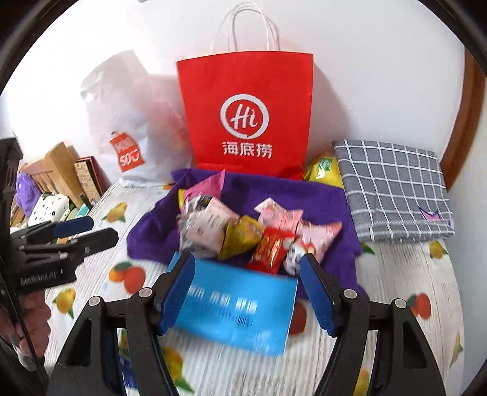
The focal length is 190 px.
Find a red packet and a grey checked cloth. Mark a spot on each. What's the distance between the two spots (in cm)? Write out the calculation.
Red packet: at (268, 257), depth ≈ 24.1 cm
Grey checked cloth: at (394, 185), depth ≈ 31.4 cm
Offset across the image ≈ 31.6 cm
Depth offset = 31.4 - 24.1 = 7.3 cm
Straight-line distance = √(offset across the image² + depth offset²) = √(31.6² + 7.3²) = 32.4 cm
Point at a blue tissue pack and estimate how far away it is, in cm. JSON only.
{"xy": [240, 308], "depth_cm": 17.0}
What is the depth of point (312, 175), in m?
0.36
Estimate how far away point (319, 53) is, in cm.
26.0
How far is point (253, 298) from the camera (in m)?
0.18
